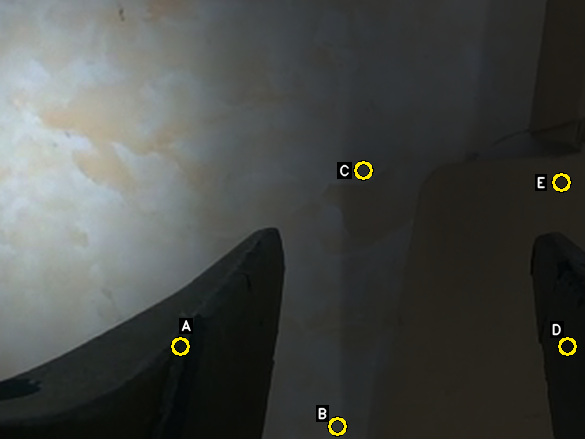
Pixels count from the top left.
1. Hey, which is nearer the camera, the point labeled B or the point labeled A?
The point labeled A is nearer.
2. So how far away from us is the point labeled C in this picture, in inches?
Estimated at 12.4 inches.
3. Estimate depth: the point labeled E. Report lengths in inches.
10.0 inches.
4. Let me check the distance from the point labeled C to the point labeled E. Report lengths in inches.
Best guess: 3.5 inches.
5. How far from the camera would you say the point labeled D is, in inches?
Looks like 4.5 inches.
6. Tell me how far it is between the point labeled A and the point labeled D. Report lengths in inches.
Straight line: 2.4 inches.
